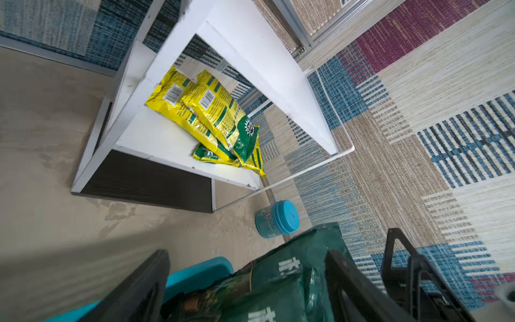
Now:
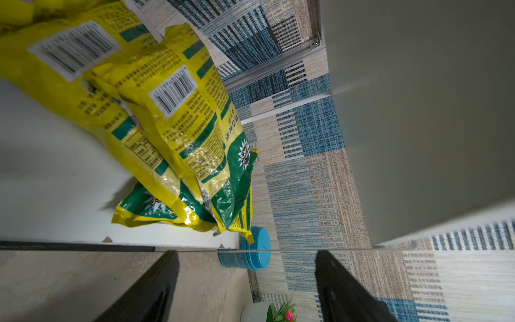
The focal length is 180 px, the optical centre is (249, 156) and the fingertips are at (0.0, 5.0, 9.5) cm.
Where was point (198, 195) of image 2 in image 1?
[226, 145]
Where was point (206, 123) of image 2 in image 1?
[222, 110]
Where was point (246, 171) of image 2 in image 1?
[252, 137]
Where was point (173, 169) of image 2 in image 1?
[213, 133]
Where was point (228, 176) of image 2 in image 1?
[238, 134]
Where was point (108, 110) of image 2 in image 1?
[186, 112]
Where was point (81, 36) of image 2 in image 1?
[172, 90]
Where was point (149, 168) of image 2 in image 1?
[203, 134]
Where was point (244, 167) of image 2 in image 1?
[250, 134]
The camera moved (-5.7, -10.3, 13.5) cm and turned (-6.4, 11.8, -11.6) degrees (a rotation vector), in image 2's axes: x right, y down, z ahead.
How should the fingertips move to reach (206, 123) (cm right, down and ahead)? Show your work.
Same point in image 1: (222, 110)
Lens distortion: small, but non-square pixels can throw off triangulation
Estimated depth ≈ 13.8 cm
Right of the camera = (x − centre x) × depth / focal length = (206 − 249) × 13.8 / 180 = -3.3 cm
Down from the camera = (y − centre y) × depth / focal length = (123 − 156) × 13.8 / 180 = -2.5 cm
From the fingertips = (right, down, depth) − fingertips = (-3.3, -2.5, 13.8) − (0.0, 5.0, 9.5) = (-3.3, -7.5, 4.3) cm
Between the fingers? no
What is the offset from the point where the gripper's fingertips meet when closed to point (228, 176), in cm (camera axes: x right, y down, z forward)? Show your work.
Same point in image 1: (238, 134)
Lens distortion: small
With the camera's turn undone = (238, 134) rotated by (6.4, -11.8, 11.6) degrees = (206, 106)
Parallax in y = 106 − 176 = -70 px
Pixels from centre = 106 − 156 = -50 px
Depth = (focal length × move down − pixels from centre × move ahead) / parallax = (180 × (-10.3) − (-50) × 13.5) / (-70) = (-1854 − (-675)) / (-70) = -1179 / (-70) = 16.8 cm
Right of the camera ≈ -1.9 cm
Down from the camera ≈ 1.7 cm
From the fingertips = (right, down, depth) − fingertips = (-1.9, 1.7, 16.8) − (0.0, 5.0, 9.5) = (-1.9, -3.3, 7.3) cm
Between the fingers? no
